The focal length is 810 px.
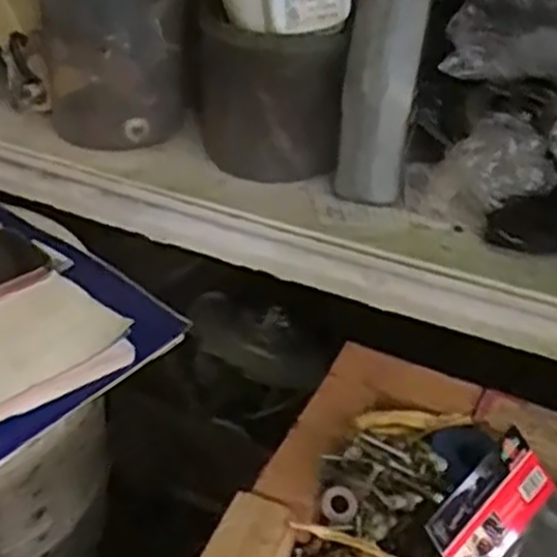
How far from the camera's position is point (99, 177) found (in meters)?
0.704

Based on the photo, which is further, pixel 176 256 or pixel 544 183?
pixel 176 256

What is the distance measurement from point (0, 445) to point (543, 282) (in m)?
0.402

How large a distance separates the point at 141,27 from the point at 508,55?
305 mm

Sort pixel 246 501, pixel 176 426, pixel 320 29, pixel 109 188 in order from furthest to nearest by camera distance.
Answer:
pixel 176 426, pixel 109 188, pixel 320 29, pixel 246 501

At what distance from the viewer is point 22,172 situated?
2.430 ft

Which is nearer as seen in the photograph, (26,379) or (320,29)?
(26,379)

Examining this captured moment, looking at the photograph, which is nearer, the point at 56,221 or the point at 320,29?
the point at 320,29

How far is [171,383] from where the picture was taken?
813 mm

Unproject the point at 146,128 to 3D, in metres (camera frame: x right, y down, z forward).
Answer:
(-0.122, -0.139, 0.746)

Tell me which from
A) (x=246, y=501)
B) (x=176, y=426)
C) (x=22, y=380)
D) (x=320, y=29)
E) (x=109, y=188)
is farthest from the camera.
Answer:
(x=176, y=426)

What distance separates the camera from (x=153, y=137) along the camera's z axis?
0.765 metres

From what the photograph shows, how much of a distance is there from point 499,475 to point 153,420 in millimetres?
406

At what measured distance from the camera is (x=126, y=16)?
0.641 metres

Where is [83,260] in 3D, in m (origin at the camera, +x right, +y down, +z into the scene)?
(-0.168, -0.016, 0.699)

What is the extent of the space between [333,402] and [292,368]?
0.276 m

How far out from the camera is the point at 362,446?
1.684 feet

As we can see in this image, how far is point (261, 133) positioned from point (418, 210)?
147 mm

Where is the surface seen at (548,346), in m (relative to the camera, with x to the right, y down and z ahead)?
(0.200, 0.050, 0.600)

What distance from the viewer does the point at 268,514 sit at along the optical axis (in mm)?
494

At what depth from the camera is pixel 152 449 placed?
0.833 m

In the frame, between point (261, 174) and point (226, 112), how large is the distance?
0.199 ft

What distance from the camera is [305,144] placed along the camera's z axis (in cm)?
68.2
